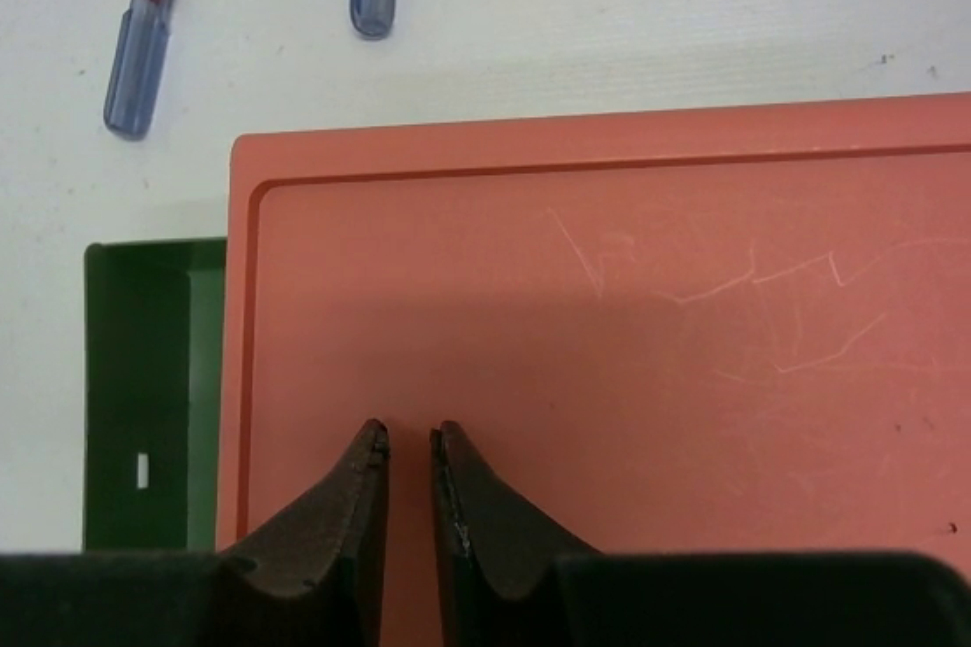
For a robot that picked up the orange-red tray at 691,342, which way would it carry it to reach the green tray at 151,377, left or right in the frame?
left
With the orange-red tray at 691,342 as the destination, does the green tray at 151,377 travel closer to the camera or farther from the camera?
closer
